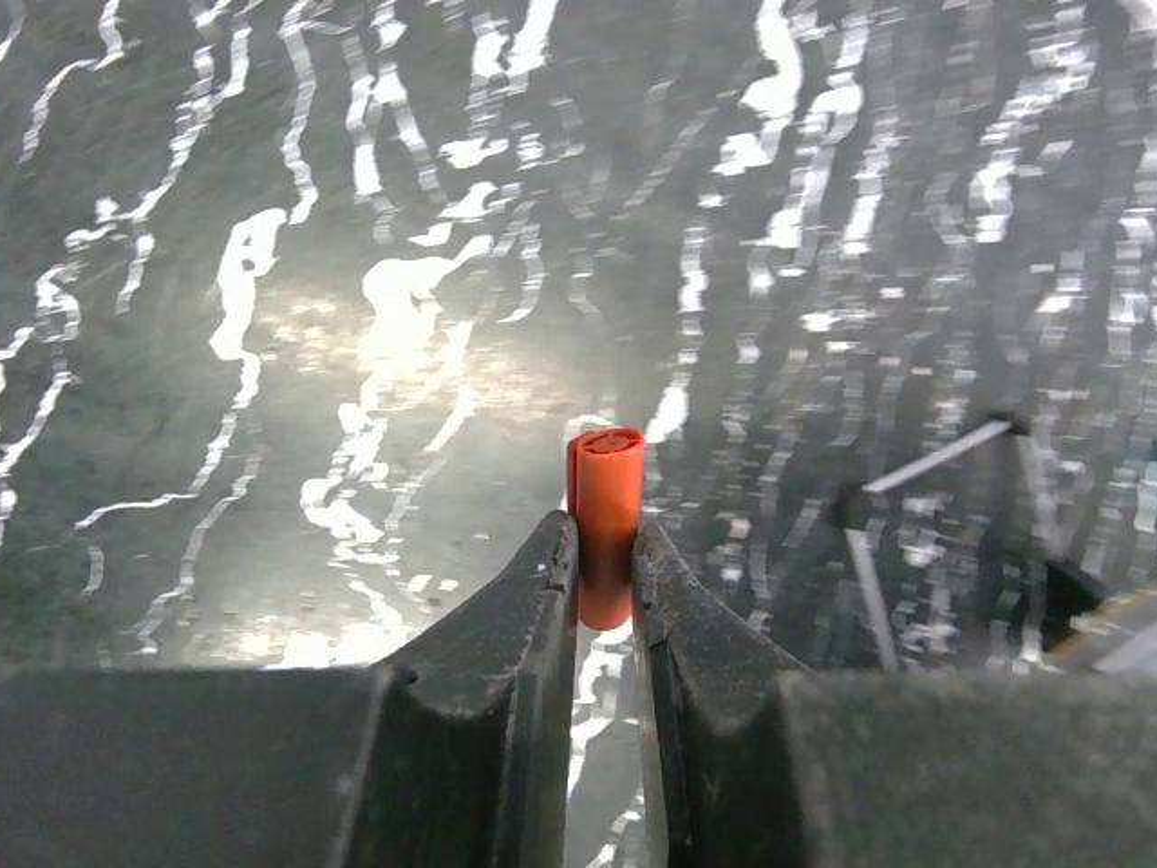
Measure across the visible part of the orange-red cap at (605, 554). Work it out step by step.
Actual size ≈ 3.8 cm
Edges: (605, 429), (605, 630)
Size in the image = 630 − 429 = 201 px
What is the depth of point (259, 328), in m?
0.260
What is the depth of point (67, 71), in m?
0.227
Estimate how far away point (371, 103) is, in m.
0.272
